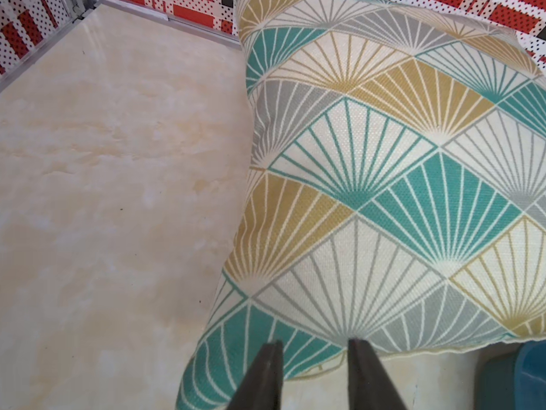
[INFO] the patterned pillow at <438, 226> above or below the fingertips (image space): above
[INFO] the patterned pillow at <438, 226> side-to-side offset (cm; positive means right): +8.1
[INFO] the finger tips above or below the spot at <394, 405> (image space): above
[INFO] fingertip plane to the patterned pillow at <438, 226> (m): 0.097
